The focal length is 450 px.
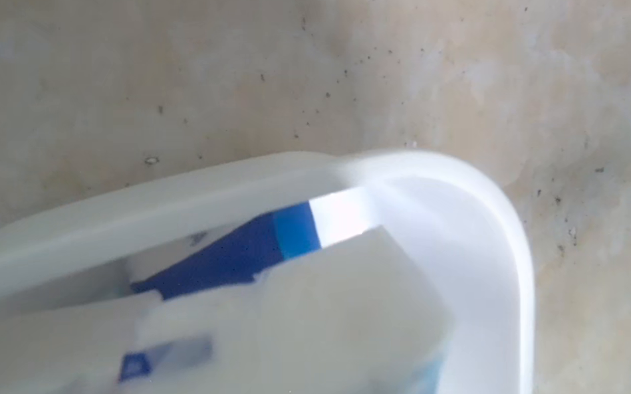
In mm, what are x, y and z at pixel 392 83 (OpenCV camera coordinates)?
(28, -40, 164)

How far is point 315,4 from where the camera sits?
0.468 ft

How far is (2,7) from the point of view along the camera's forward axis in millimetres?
107

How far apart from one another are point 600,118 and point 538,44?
0.061 m

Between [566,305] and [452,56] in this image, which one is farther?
[566,305]

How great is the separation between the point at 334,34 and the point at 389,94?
0.101 ft

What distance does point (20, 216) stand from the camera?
0.394 feet

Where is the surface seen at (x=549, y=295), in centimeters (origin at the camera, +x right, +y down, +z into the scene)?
(12.2, 4.8, 24.0)

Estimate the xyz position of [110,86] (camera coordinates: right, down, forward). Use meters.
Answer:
(-0.058, -0.029, 0.122)

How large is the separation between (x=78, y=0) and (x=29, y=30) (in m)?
0.014

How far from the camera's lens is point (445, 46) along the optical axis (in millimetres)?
171

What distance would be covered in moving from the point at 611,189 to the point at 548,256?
54mm

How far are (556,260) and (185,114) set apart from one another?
20.0 centimetres

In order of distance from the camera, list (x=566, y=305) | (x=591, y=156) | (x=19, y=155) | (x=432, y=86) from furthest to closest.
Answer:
(x=566, y=305) > (x=591, y=156) > (x=432, y=86) > (x=19, y=155)

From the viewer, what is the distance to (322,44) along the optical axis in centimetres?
14.7

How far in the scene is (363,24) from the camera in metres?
0.152

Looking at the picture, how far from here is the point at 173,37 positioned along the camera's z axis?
0.126m

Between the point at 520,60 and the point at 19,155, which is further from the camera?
the point at 520,60

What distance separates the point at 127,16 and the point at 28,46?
2.6 centimetres

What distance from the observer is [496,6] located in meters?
0.178

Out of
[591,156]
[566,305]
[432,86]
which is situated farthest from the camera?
[566,305]

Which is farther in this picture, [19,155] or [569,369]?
[569,369]

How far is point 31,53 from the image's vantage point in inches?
4.40
